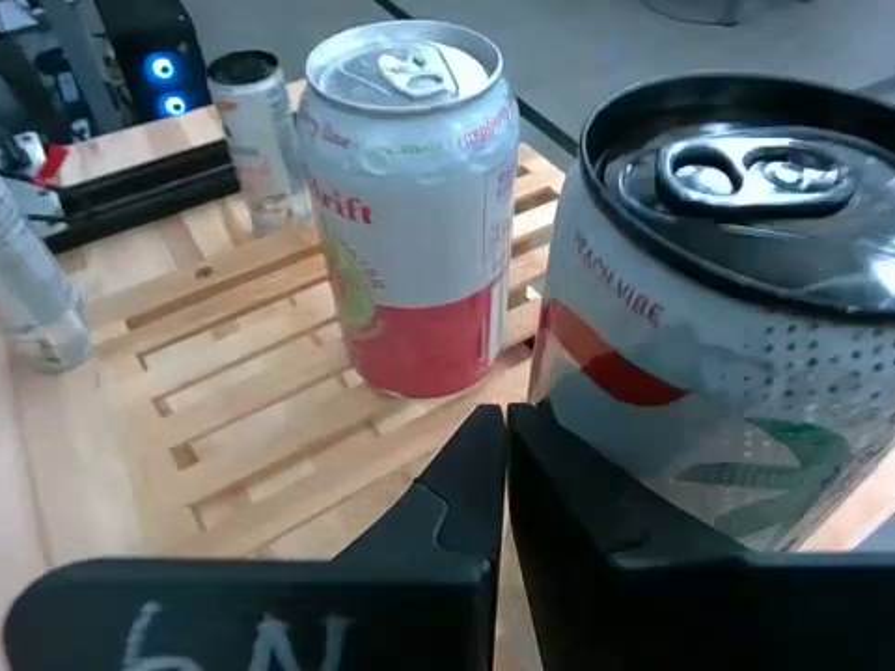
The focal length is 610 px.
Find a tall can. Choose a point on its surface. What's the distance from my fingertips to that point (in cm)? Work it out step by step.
Where the fingertips would meet: at (516, 436), depth ~ 10.9 cm
Tall can: at (409, 110), depth ~ 15.0 cm
Ahead = object depth - fingertip depth = 15.0 - 10.9 = 4.1 cm
Right of the fingertips ~ -2.2 cm
Down from the fingertips ~ -7.3 cm
Total distance = sqrt(ahead**2 + right**2 + down**2) = sqrt(4.1**2 + (-2.2)**2 + (-7.3)**2) = 8.7 cm
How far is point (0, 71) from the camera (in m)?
2.226
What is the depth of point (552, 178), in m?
0.338
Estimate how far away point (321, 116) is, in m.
0.158
